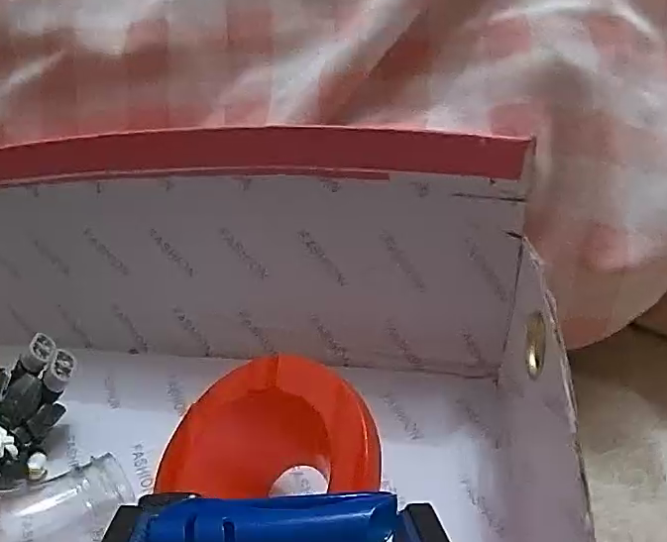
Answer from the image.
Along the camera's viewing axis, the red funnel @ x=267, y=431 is 15.7 centimeters out.
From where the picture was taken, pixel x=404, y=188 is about 17.9 centimeters away.
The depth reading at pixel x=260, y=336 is 22.1 centimeters.
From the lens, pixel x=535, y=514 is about 13.8 centimeters away.
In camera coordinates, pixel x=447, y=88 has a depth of 19.2 centimeters.
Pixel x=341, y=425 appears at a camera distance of 13.9 centimeters.
